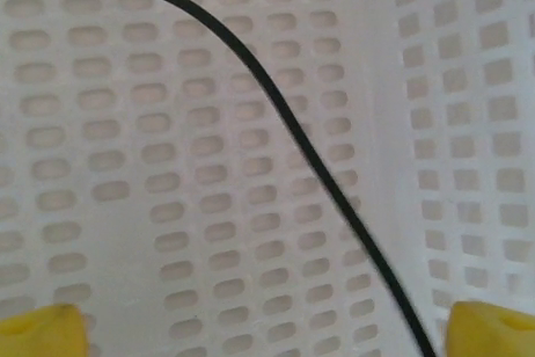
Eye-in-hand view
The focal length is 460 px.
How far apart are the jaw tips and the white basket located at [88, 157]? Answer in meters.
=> 0.074
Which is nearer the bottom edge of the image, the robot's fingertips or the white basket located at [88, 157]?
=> the robot's fingertips
